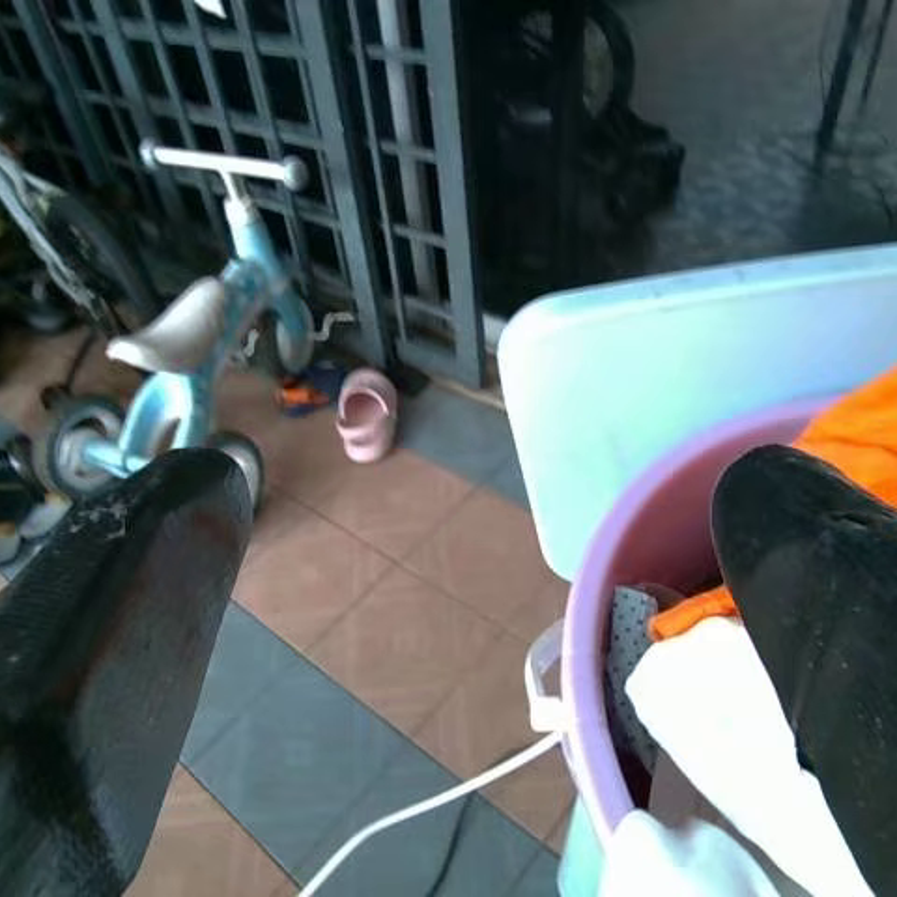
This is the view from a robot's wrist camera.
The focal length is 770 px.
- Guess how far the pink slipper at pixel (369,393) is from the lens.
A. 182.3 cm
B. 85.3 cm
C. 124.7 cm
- C.
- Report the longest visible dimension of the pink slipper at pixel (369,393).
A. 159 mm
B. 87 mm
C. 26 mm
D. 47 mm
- A.
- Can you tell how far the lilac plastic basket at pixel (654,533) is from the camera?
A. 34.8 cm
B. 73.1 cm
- A.
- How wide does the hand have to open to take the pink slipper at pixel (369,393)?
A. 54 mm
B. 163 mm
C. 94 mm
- C.
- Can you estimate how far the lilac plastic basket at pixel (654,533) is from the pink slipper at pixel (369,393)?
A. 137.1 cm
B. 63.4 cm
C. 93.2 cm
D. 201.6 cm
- C.
